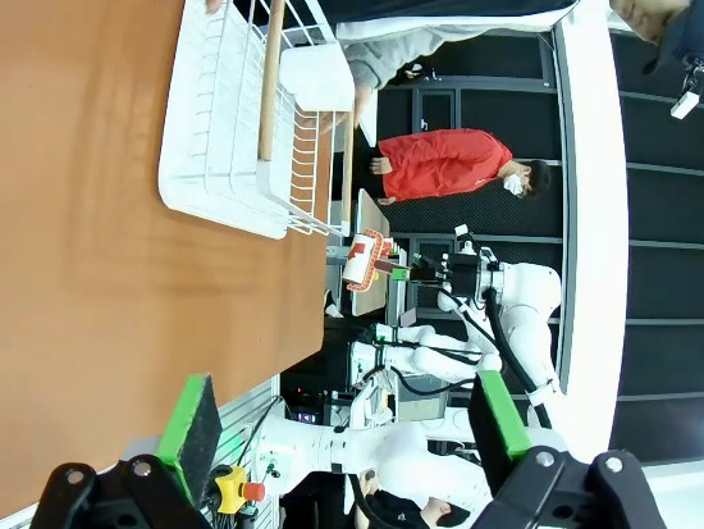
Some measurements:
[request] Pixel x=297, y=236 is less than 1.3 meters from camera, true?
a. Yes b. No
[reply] a.
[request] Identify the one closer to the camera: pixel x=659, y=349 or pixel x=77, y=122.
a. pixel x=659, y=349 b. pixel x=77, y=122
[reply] b.
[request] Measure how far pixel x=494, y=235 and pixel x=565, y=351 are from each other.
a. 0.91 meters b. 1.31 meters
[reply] a.
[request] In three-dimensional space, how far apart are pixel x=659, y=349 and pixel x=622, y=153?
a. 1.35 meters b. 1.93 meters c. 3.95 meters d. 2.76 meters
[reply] a.
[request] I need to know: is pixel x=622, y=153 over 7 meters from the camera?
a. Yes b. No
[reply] b.
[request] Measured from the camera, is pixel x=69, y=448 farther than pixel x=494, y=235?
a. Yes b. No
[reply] b.
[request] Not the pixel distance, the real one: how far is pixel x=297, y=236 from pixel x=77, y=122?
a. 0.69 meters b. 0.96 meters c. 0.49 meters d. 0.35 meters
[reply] a.
